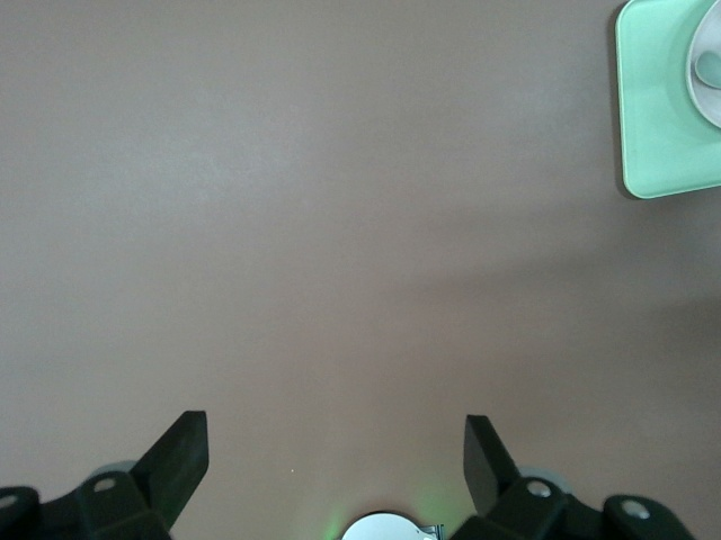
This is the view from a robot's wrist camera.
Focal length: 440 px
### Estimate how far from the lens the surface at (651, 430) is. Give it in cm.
The surface at (651, 430) appears at a camera distance of 70.4 cm.

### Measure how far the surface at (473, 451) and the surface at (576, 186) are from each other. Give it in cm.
From the surface at (473, 451) to the surface at (576, 186) it is 58.7 cm.

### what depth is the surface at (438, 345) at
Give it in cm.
From the viewpoint of this photo, the surface at (438, 345) is 67.0 cm away.

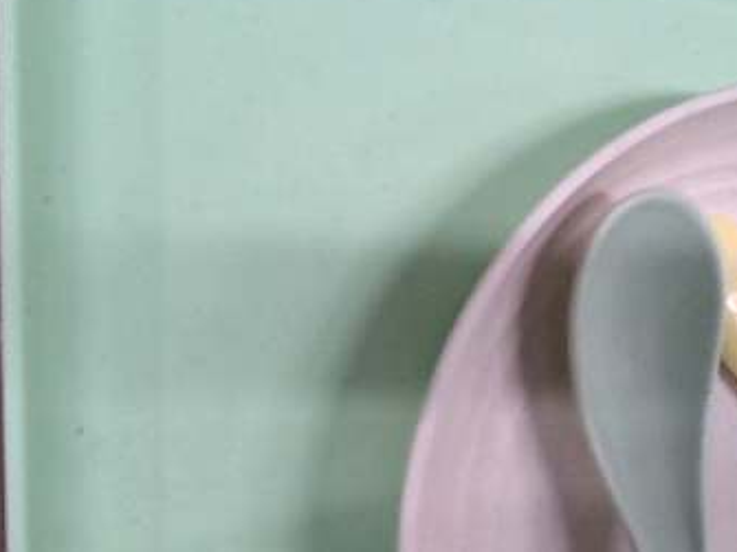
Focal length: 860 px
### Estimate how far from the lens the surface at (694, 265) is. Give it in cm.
The surface at (694, 265) appears at a camera distance of 15.7 cm.

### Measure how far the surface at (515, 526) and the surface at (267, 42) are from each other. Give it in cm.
From the surface at (515, 526) to the surface at (267, 42) it is 10.5 cm.

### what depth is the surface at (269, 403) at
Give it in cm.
From the viewpoint of this photo, the surface at (269, 403) is 16.6 cm away.

